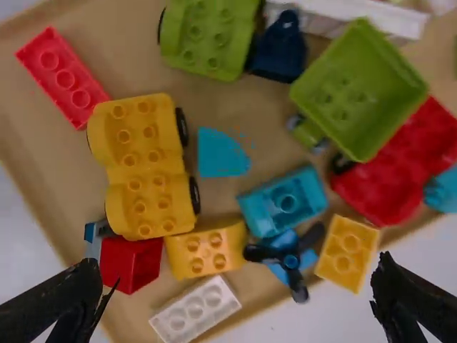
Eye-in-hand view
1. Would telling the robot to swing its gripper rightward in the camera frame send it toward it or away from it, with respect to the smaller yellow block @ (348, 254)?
toward it
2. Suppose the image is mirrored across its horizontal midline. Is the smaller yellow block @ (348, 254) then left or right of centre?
right
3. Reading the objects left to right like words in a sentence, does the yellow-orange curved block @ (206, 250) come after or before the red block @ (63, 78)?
after
